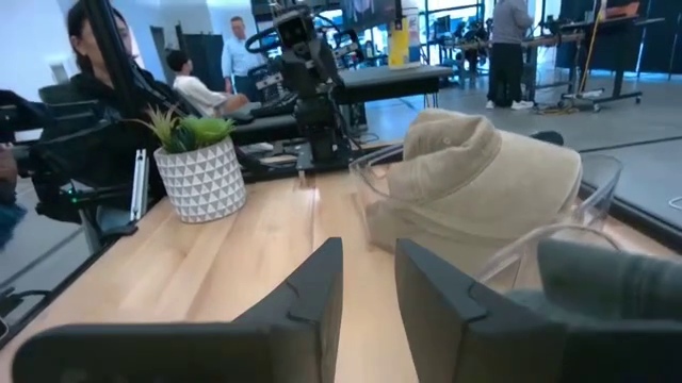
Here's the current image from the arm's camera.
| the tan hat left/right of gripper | right |
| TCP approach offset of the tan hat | 0.227 m |
